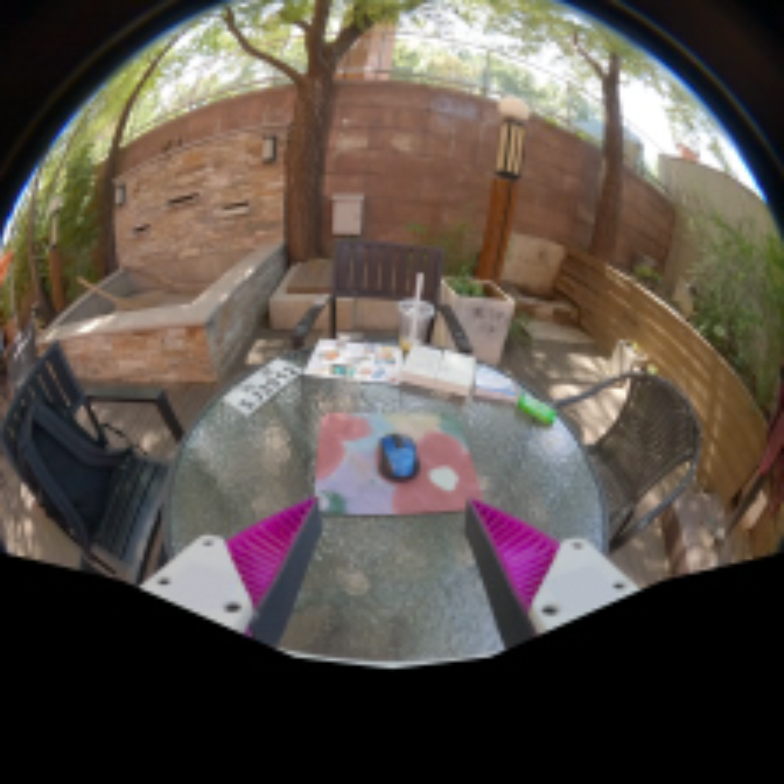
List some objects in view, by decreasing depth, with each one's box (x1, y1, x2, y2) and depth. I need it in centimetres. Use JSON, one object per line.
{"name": "lamp post", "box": [476, 98, 528, 284], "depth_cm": 190.6}
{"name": "stone planter", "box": [434, 280, 514, 364], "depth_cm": 181.9}
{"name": "patio chair", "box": [294, 242, 472, 354], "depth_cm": 126.8}
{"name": "sticker sheet", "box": [304, 340, 402, 385], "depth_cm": 70.0}
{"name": "clear plastic cup", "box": [399, 298, 434, 354], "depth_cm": 68.3}
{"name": "open book", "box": [399, 346, 476, 396], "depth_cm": 65.7}
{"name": "green marker", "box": [518, 392, 556, 427], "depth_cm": 60.8}
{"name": "blue computer mouse", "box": [378, 434, 420, 483], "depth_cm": 45.5}
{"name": "floral mouse pad", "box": [315, 413, 480, 514], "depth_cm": 44.9}

